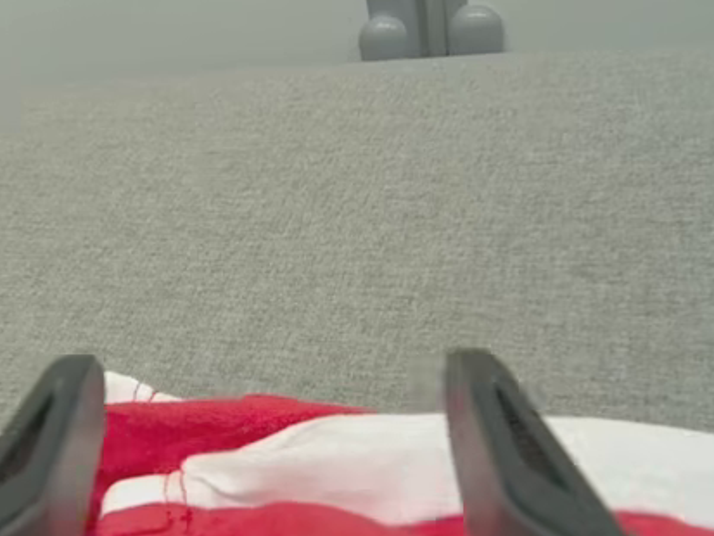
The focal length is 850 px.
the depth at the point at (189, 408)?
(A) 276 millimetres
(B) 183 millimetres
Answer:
B
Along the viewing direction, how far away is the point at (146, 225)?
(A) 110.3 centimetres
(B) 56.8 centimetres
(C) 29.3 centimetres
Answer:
C
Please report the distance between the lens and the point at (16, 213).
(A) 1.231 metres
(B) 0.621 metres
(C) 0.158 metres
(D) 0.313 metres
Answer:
D
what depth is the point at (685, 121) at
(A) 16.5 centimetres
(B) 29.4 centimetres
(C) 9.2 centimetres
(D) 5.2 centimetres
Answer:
B
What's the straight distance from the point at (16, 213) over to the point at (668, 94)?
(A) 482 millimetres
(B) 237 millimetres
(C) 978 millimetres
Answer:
B
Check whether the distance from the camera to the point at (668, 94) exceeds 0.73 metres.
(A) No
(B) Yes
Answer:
A
